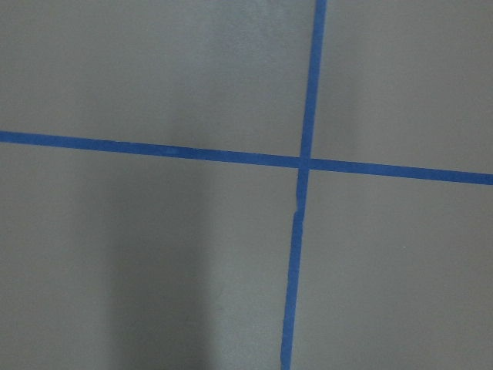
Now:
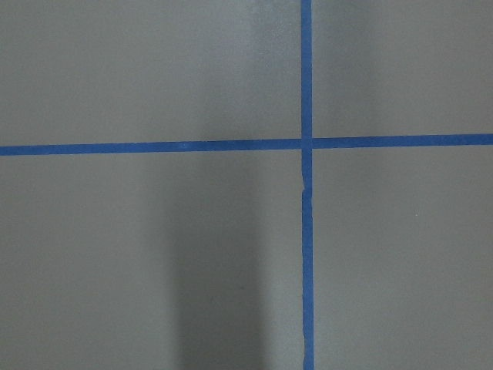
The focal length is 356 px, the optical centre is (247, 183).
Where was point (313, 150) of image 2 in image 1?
[311, 171]
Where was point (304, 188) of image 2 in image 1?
[297, 209]
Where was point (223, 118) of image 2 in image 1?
[219, 126]
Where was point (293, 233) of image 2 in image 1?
[280, 255]
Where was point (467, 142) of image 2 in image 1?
[459, 180]
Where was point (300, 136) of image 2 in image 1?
[298, 155]
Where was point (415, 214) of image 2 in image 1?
[403, 246]
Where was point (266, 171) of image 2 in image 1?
[259, 188]
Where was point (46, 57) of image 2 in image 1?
[19, 29]
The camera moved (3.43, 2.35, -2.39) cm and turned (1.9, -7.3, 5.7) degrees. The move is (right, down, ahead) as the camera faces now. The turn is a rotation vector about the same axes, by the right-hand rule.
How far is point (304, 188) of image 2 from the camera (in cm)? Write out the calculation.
Same point in image 1: (297, 209)
Lens distortion: small
Corrected for the turn = (297, 209) rotated by (-1.9, 7.3, -5.7) degrees = (348, 214)
Disparity in x = 348 - 304 = 44 px
Pixels from centre = 348 - 247 = 101 px
Depth = (focal length * move right - pixels from centre * move ahead) / disparity = (356 * 3.43 - 101 * (-2.39)) / 44 = (1221.08 - (-241.39)) / 44 = 1462.47 / 44 = 33.2 cm
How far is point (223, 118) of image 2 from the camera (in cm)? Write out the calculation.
Same point in image 1: (219, 126)
Lens distortion: small
Corrected for the turn = (219, 126) rotated by (-1.9, 7.3, -5.7) degrees = (259, 139)
Disparity in x = 259 - 223 = 36 px
Pixels from centre = 259 - 247 = 12 px
Depth = (focal length * move right - pixels from centre * move ahead) / disparity = (356 * 3.43 - 12 * (-2.39)) / 36 = (1221.08 - (-28.68)) / 36 = 1249.76 / 36 = 34.7 cm
